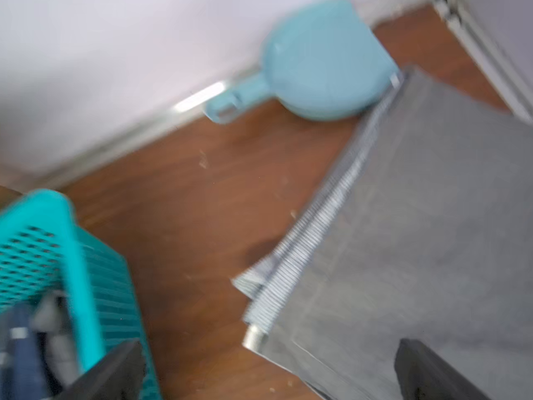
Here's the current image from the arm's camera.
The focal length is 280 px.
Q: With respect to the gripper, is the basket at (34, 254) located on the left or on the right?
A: left
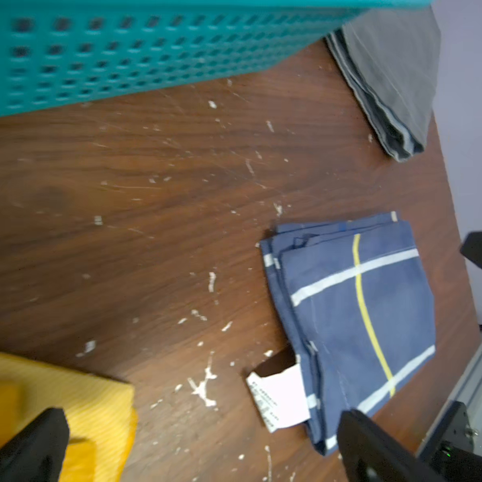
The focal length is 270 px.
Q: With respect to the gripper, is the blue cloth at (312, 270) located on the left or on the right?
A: right
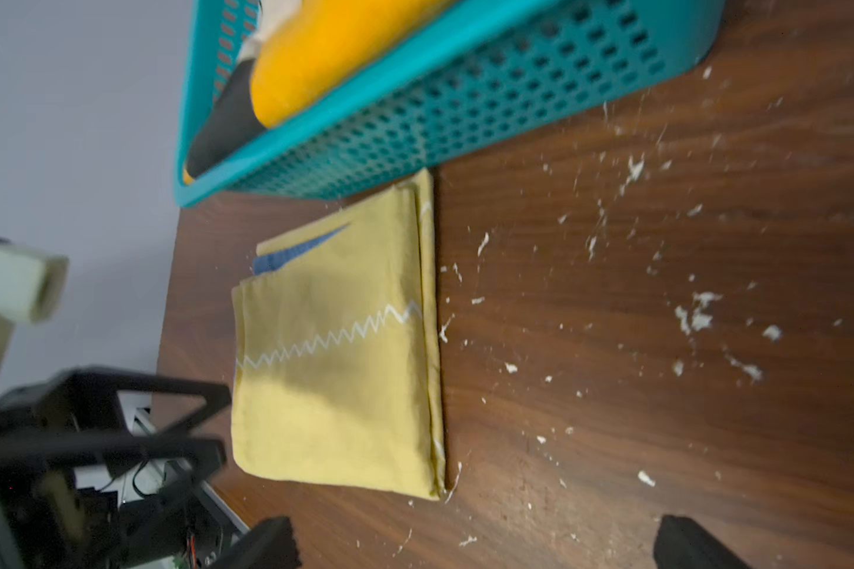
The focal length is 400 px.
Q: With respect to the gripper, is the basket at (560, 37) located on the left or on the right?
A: right
